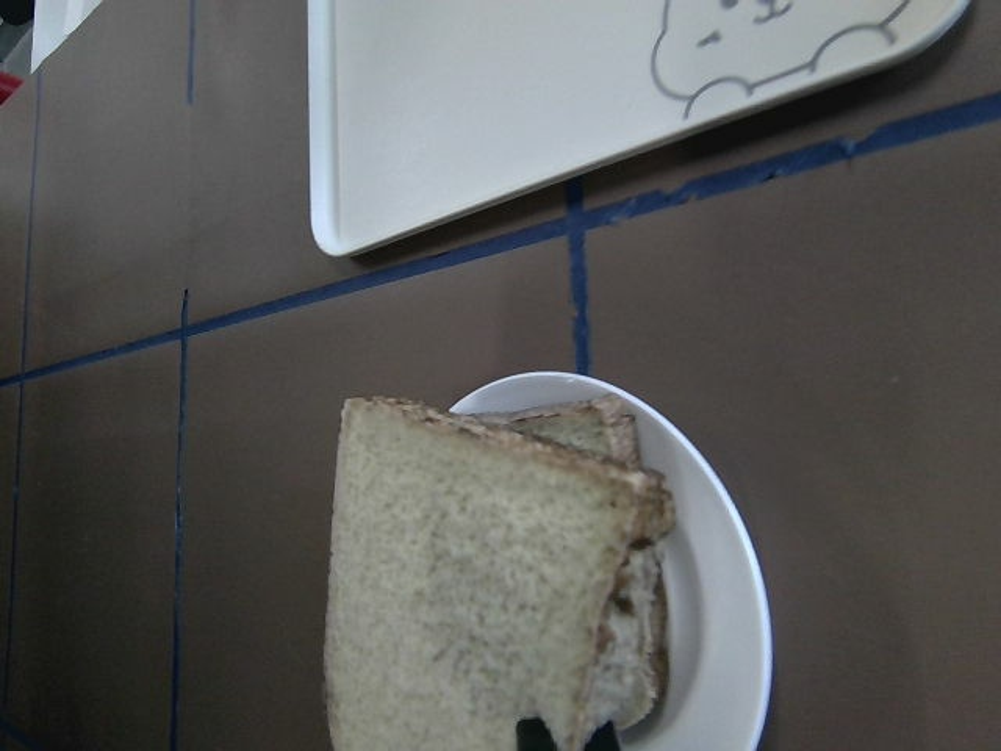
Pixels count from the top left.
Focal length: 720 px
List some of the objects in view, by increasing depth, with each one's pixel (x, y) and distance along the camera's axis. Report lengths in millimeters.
- white plate: [720, 646]; 272 mm
- white tray: [423, 113]; 441 mm

